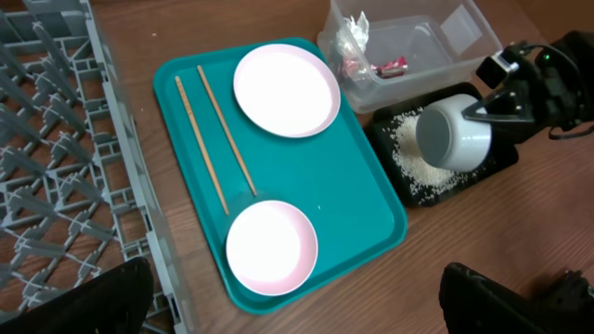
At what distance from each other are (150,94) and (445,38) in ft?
2.004

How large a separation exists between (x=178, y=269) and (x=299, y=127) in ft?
0.917

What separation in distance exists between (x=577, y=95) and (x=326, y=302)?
43.5 centimetres

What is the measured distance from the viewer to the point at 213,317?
38.6cm

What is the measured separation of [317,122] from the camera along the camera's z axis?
51.8 centimetres

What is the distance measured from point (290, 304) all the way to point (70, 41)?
50.3cm

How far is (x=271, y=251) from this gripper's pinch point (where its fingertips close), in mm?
337

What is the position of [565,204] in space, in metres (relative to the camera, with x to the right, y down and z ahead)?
(0.551, 0.076, 0.614)

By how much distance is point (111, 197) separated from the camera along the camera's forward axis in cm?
38.9

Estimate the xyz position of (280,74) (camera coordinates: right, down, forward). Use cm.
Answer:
(-3.1, -16.5, 53.5)

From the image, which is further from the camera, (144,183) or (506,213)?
(506,213)

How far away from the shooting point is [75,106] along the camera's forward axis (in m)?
0.428

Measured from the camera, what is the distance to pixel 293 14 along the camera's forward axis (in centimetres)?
60.7

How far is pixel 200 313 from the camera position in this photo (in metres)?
0.385

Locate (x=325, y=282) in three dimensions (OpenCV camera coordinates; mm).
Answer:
(38, 160, 419)

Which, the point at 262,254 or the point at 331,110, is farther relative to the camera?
the point at 331,110

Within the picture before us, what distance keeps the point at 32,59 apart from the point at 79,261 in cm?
30.8

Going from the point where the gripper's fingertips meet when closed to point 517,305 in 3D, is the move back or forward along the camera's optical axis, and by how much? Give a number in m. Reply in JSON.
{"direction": "back", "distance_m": 0.029}

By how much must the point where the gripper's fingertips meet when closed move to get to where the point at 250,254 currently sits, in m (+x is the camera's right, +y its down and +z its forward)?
(-0.063, 0.082, 0.305)

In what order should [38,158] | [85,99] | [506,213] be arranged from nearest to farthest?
[38,158] → [85,99] → [506,213]

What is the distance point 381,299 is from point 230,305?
0.222 m

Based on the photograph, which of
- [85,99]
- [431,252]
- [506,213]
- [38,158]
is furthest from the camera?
[506,213]

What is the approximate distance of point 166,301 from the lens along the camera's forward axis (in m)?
0.368

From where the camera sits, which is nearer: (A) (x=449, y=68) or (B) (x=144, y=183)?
(B) (x=144, y=183)

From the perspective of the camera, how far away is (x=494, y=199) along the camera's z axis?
22.43 inches

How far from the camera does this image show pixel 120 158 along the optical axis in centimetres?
41.4

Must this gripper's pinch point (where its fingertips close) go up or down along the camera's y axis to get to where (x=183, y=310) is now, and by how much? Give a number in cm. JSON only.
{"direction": "down", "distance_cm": 11.4}
